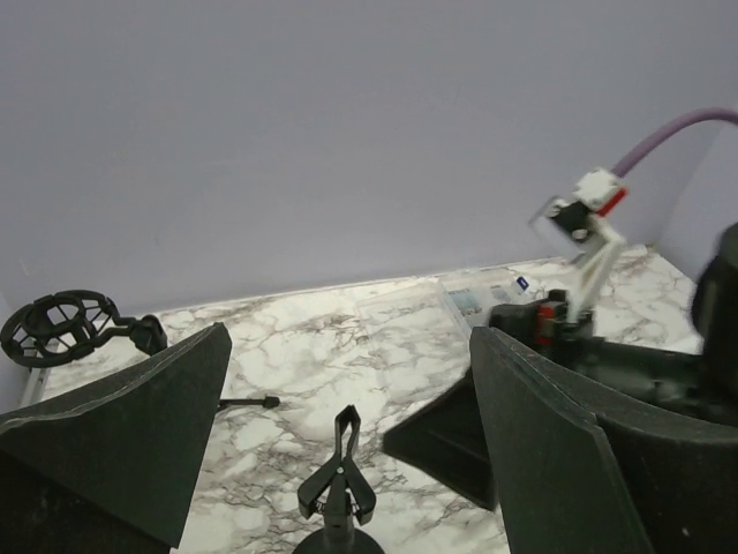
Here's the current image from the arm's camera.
- proximity winner the surface at column 650, row 43 vs the surface at column 439, row 454: The surface at column 439, row 454
- the surface at column 546, row 174 vs the surface at column 374, row 122 farther: The surface at column 546, row 174
- the surface at column 406, row 29–the surface at column 324, row 227 distance: 30.1 centimeters
- the surface at column 406, row 29 depth: 55.6 centimeters
- the surface at column 546, row 174 to the surface at column 603, row 433 straight line: 77.4 centimeters
- distance the surface at column 650, row 43 to the surface at column 374, row 122: 43.2 centimeters
- closer to camera (the surface at column 324, row 227 vs the surface at column 603, row 433): The surface at column 603, row 433
